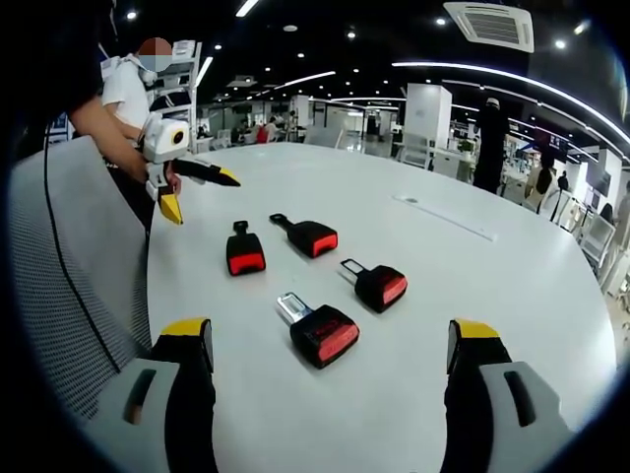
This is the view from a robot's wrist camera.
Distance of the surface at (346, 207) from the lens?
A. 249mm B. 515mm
B
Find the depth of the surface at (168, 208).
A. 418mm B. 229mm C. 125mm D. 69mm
B
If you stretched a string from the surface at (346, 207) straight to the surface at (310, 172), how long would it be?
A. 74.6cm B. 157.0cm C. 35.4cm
C
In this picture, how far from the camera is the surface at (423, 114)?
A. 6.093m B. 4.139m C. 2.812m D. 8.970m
B
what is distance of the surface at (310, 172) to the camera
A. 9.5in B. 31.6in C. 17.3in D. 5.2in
B
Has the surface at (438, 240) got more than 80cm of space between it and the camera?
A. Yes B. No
B
